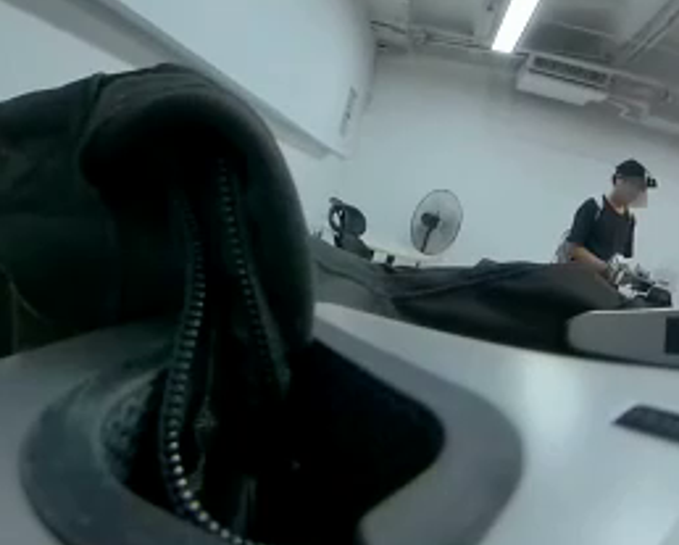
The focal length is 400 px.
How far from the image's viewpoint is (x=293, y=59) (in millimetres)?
2250

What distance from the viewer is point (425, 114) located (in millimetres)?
4391

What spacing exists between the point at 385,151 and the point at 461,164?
87.8 centimetres

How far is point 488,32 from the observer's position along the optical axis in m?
3.560

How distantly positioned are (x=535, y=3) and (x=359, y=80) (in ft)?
6.650

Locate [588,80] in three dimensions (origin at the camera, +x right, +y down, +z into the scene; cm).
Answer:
(268.5, -172.8, 363.4)

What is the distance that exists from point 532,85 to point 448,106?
3.170ft

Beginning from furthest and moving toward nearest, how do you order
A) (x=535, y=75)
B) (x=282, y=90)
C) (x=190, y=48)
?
(x=535, y=75)
(x=282, y=90)
(x=190, y=48)

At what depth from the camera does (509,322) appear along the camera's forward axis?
26.1cm

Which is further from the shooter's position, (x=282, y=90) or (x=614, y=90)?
(x=614, y=90)

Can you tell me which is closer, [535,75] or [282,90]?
[282,90]

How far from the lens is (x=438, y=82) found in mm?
4311

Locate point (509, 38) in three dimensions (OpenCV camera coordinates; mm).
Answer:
(1551, -1837, 2955)

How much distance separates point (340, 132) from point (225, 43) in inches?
98.24

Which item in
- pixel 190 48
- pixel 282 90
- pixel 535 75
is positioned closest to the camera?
pixel 190 48

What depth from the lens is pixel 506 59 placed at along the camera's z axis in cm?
399.3

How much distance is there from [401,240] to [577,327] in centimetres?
448.9

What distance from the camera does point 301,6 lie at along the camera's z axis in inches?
80.87

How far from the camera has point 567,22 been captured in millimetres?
3239

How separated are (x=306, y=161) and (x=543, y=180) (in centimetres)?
275.2

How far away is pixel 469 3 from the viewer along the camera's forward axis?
315.3 cm

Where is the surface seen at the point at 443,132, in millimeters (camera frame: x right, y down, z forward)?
(1238, -1512, 4416)

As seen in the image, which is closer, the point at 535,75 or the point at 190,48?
the point at 190,48
